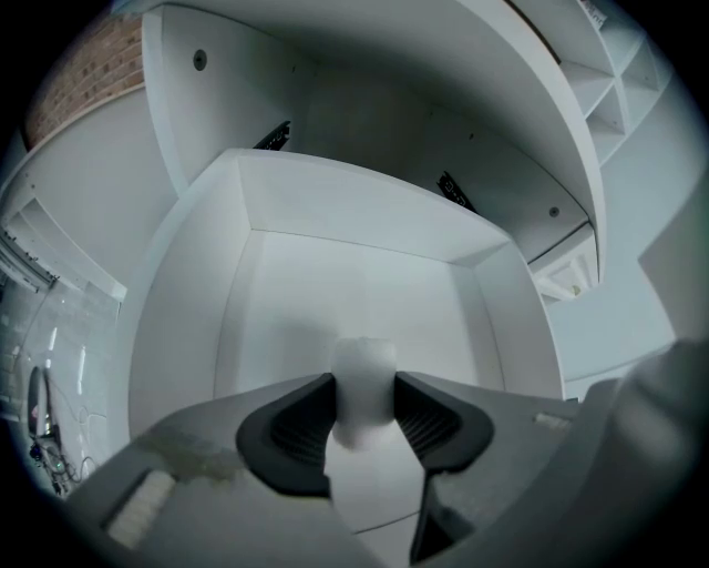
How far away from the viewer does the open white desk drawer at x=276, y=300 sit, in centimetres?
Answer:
12.8 centimetres.
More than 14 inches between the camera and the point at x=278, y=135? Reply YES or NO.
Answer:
NO.
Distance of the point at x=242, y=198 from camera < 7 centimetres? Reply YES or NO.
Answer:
NO.
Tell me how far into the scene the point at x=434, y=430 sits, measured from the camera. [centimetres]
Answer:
6.1 centimetres.
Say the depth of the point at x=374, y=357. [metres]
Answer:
0.099 metres.
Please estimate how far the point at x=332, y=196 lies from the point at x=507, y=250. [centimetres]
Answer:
23.9 centimetres.
